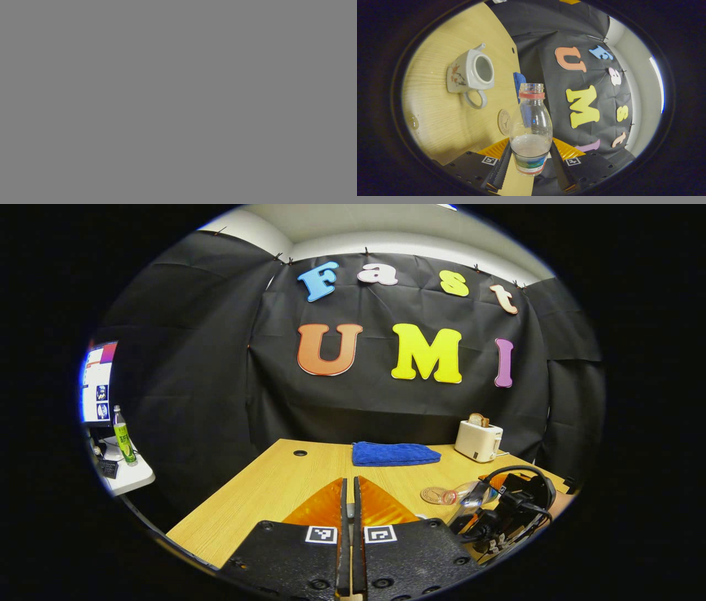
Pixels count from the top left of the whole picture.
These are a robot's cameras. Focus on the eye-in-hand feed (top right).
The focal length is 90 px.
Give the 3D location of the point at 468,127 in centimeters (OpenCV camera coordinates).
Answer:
(-11.8, 5.8, 12.1)

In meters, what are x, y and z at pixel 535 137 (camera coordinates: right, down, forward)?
(0.004, 0.051, 0.096)

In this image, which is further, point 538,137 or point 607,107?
point 607,107

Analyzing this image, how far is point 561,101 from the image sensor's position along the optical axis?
2.313 ft

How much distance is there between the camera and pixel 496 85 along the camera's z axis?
0.259 m

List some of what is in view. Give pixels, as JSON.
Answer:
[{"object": "clear plastic water bottle", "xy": [531, 127]}, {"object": "lidless white ceramic teapot", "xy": [470, 72]}]

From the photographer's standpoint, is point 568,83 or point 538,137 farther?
point 568,83

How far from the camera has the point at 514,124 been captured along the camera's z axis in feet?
0.339

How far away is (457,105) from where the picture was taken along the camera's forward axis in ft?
0.369

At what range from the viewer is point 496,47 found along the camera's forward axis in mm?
302

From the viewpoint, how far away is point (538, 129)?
0.098m

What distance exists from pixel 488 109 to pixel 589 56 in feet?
3.751

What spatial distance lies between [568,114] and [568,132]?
0.186m

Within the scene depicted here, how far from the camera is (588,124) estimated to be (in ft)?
2.149

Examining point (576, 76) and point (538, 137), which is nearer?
point (538, 137)

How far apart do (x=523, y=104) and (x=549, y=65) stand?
752 millimetres

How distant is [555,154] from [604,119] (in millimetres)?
922

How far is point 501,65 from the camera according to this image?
0.329m
